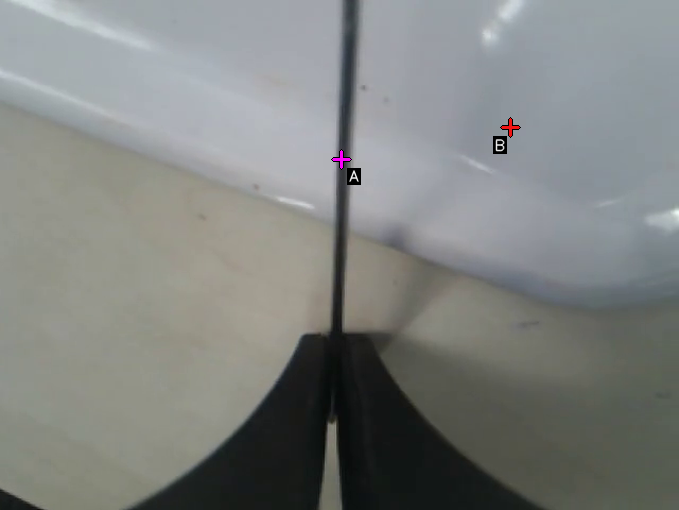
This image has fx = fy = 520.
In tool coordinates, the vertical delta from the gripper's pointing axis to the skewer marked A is 2 inches up.
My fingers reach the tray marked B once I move 1 inch to the right, 2 inches up and 0 inches back.
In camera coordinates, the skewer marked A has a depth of 4 inches.
